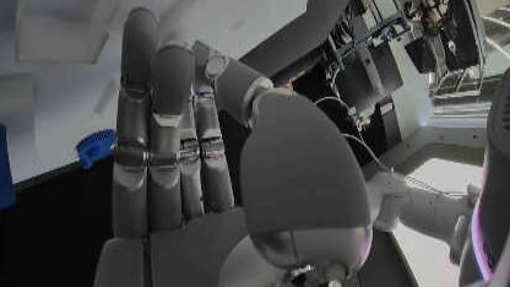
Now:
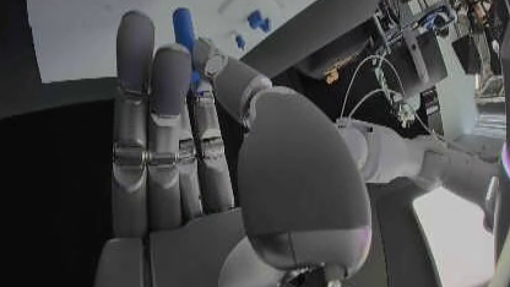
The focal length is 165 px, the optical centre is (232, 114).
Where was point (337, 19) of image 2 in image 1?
[282, 56]
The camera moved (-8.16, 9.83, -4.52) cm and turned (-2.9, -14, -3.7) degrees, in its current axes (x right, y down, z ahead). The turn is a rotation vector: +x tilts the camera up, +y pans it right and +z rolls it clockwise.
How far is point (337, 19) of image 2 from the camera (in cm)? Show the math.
Same point in image 1: (282, 56)
Lens distortion: too large to triangulate
Depth by eye ≈ 39.9 cm
